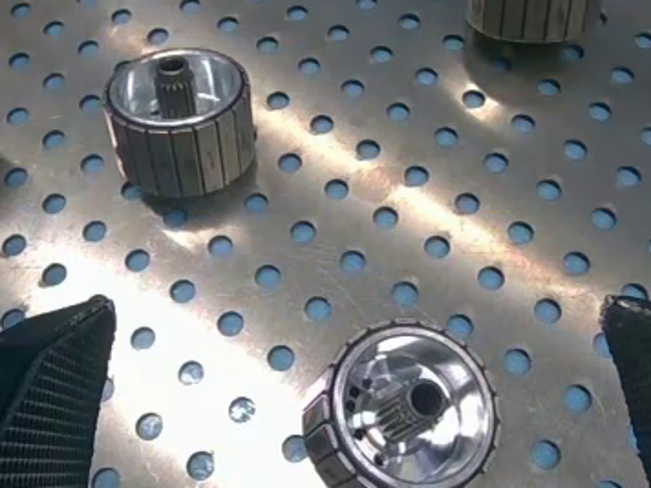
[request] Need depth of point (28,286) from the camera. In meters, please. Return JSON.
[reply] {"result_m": 0.193}
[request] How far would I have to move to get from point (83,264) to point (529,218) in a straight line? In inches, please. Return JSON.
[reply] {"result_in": 4.9}
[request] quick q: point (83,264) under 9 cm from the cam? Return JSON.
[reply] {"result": false}
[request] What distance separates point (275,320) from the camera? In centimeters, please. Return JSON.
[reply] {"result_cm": 19.2}
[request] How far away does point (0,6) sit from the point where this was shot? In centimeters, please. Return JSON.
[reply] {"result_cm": 24.0}
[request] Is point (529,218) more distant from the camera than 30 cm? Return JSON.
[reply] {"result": false}
